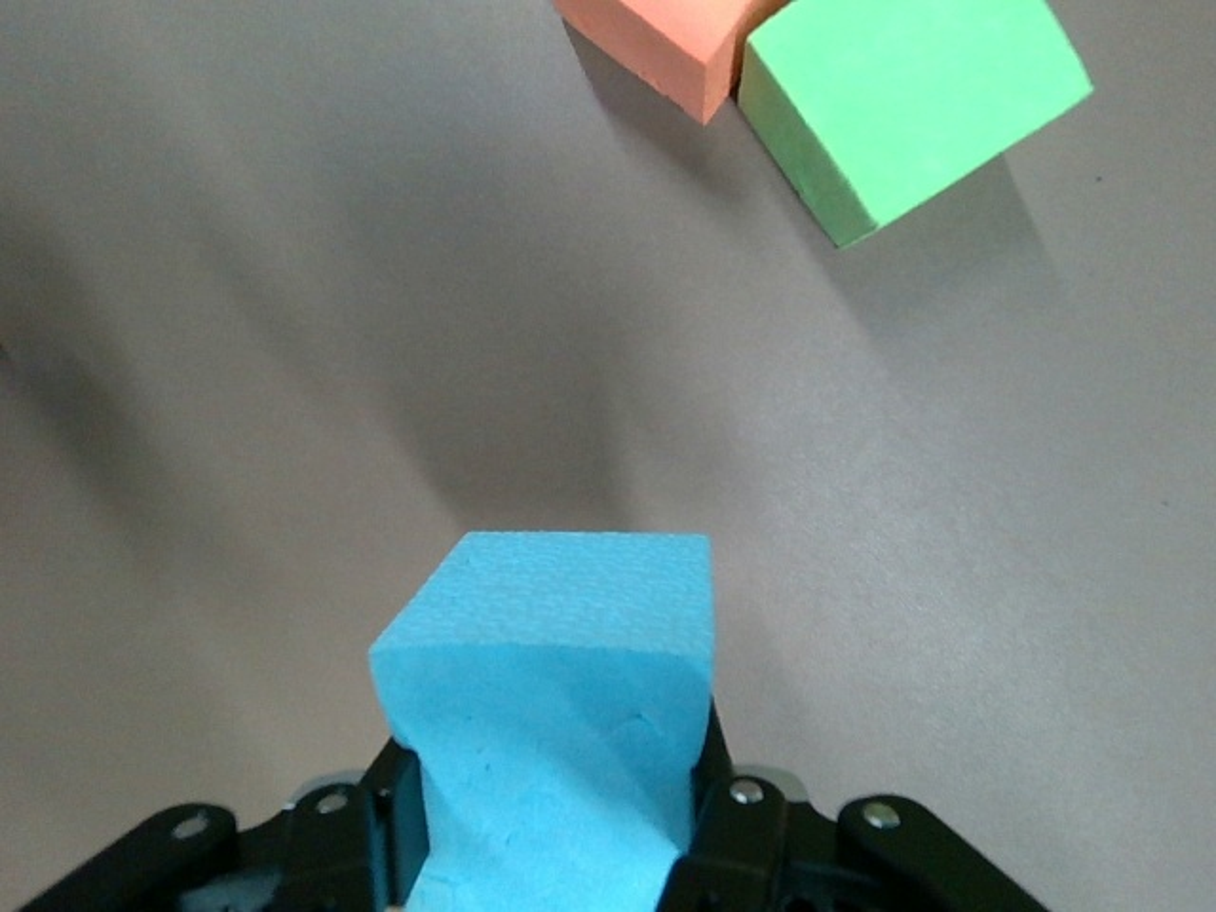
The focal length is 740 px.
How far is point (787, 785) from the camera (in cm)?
27.5
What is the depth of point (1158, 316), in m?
0.234
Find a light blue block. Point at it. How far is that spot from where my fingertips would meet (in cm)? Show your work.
Where the fingertips would meet: at (564, 726), depth ≈ 16.4 cm
Light blue block: at (542, 675), depth ≈ 12.0 cm
Forward = object depth - fingertip depth = 12.0 - 16.4 = -4.4 cm
Right of the fingertips ≈ -0.1 cm
Down from the fingertips ≈ -2.5 cm
Distance = sqrt(forward^2 + right^2 + down^2) = sqrt((-4.4)^2 + (-0.1)^2 + (-2.5)^2) = 5.1 cm
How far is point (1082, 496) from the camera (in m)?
0.246
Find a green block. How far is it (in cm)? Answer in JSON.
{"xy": [876, 99], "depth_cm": 18.4}
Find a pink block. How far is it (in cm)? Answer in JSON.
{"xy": [681, 46], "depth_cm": 18.9}
